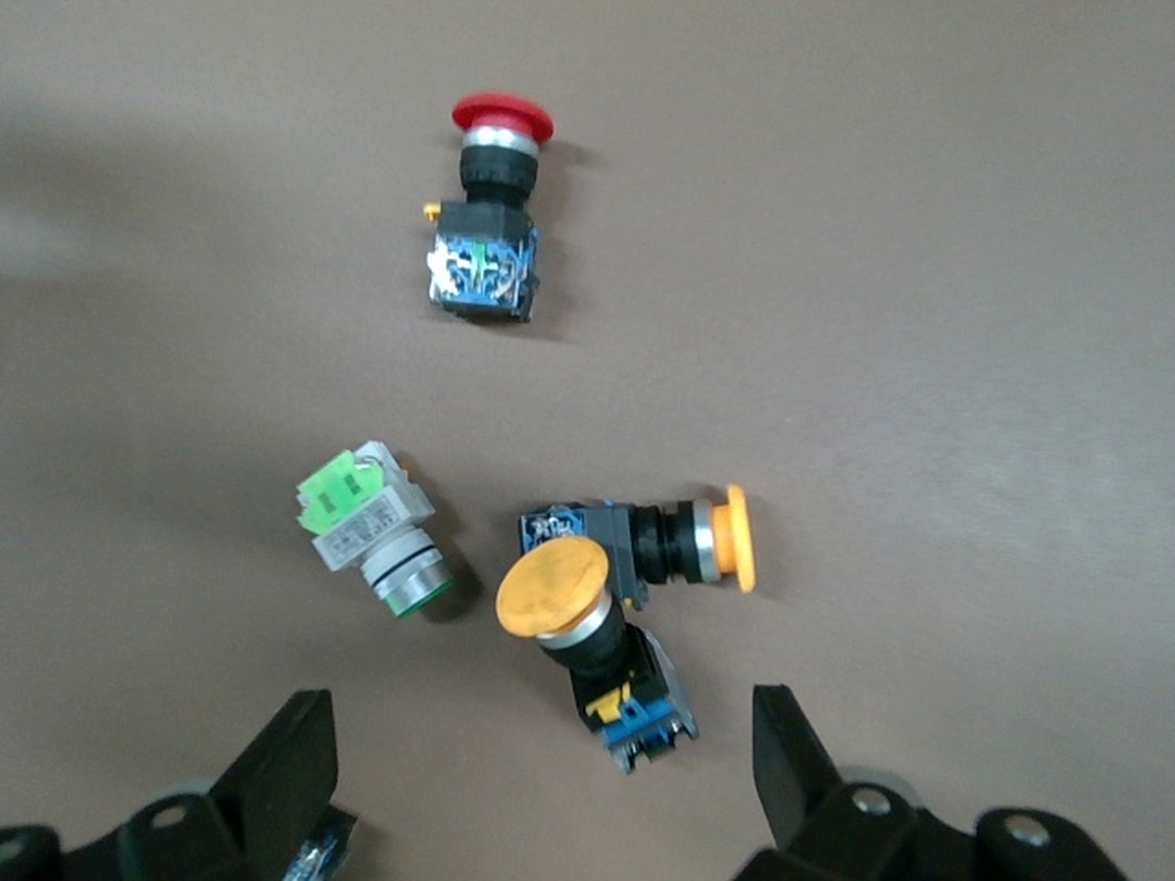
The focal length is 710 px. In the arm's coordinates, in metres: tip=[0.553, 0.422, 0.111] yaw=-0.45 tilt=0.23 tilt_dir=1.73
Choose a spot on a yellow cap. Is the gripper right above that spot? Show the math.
Yellow cap: pixel (553, 586)
Where the gripper would land: (577, 651)
Error right in the image ≈ -0.006 m
Error up in the image ≈ 0.020 m
Image right, in the arm's axes = (cos(yaw), sin(yaw)) = (cos(-0.45), sin(-0.45)) = (0.900, -0.435)
Image up, in the arm's axes = (-sin(yaw), cos(yaw)) = (0.435, 0.900)
Move = error right × image right + error up × image up = -0.006 × (0.900, -0.435) + 0.020 × (0.435, 0.900) = (0.003, 0.021) m
New position = tip + move = (0.553, 0.422) + (0.003, 0.021) = (0.556, 0.443) m
Distance to move = √(0.003² + 0.021²) = 0.021 m
Lined up (within 0.02 m)? 0.021 ≥ 0.02, so no
